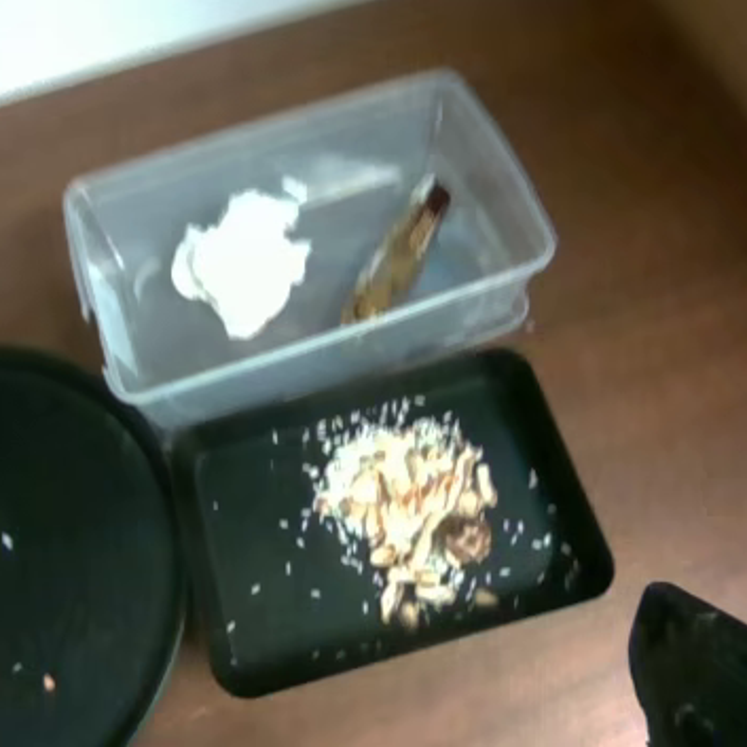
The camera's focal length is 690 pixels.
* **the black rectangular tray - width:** 0.194m.
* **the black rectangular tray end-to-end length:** 0.277m.
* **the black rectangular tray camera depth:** 0.473m.
